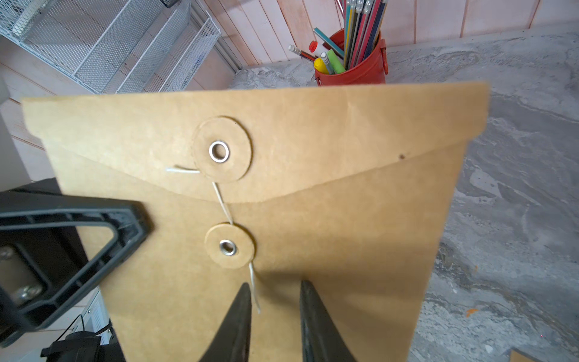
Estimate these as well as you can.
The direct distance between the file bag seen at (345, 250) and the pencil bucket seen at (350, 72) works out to 265 mm.
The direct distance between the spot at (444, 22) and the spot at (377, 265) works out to 467 mm.
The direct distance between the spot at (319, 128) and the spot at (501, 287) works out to 277 mm.
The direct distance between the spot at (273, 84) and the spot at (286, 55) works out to 92 mm.
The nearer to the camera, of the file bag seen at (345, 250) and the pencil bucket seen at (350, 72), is the file bag.
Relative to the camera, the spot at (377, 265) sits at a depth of 82 mm.
